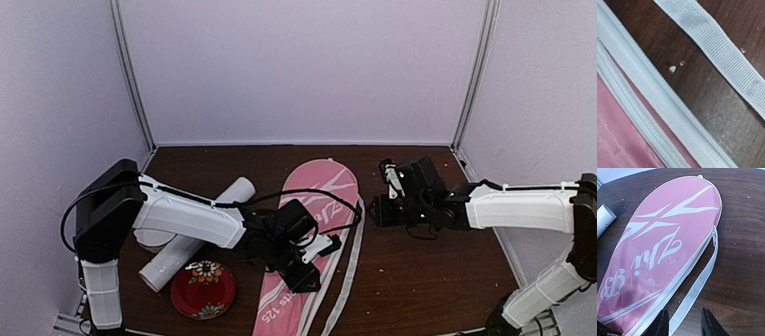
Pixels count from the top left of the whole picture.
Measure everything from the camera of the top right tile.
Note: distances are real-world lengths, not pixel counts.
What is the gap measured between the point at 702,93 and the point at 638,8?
2.41 inches

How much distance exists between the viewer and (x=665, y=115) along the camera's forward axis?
9.2 cm

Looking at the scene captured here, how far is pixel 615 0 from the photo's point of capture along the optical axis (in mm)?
101

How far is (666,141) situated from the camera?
0.090 meters

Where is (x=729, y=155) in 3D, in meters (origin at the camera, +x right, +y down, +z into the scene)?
(0.027, 0.041, 0.101)

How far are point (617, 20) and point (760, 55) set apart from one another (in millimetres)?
87

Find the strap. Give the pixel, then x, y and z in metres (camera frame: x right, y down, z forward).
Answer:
(740, 70), at (0.035, -0.008, 0.109)

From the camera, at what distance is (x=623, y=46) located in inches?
3.63

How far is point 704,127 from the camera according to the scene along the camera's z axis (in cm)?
10.0

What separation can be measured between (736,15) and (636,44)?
6.4 centimetres

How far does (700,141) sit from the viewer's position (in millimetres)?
95

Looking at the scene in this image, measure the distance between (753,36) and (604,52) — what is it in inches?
3.46

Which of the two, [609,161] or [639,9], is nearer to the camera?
[609,161]

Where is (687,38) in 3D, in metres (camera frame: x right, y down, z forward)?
(0.003, -0.025, 0.105)

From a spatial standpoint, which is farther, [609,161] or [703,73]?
[703,73]

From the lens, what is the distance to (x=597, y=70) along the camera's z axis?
8.8 cm

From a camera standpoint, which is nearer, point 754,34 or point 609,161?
point 609,161

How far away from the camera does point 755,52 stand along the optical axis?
11.2cm
